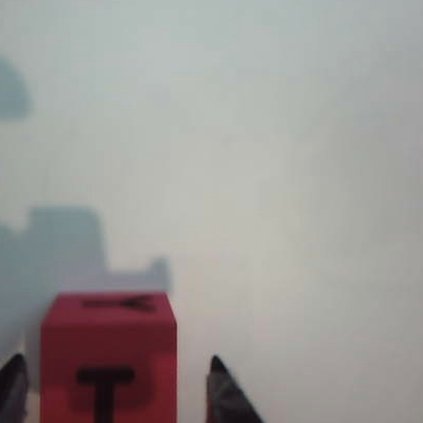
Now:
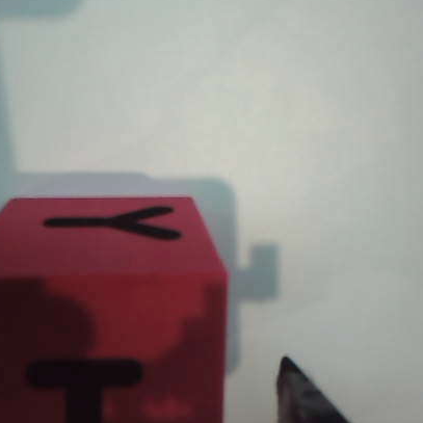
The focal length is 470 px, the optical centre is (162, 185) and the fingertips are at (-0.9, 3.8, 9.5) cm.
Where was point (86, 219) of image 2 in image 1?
[105, 303]
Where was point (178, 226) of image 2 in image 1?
[156, 305]
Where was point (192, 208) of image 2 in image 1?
[165, 297]
